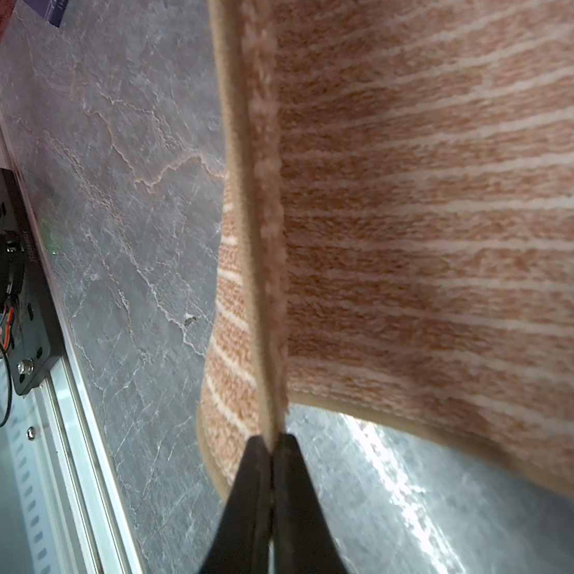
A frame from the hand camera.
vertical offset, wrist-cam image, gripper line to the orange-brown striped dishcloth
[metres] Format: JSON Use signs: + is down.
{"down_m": -0.075}
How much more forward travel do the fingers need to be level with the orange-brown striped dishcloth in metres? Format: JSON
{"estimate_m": 0.060}
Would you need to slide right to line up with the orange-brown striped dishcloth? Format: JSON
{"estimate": true}
